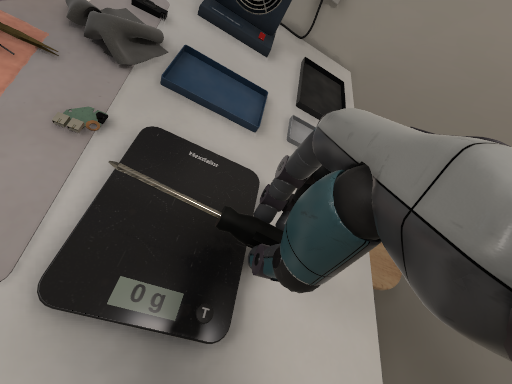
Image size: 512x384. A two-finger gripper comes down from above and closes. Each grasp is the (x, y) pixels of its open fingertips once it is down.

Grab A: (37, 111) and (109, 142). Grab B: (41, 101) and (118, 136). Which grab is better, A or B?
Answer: A

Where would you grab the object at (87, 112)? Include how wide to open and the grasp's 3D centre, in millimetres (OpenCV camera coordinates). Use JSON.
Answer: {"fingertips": [[39, 117], [117, 120]], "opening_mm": 76, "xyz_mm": [-208, -87, 288]}

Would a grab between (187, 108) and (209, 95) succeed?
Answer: Yes

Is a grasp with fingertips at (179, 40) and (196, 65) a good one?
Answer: Yes

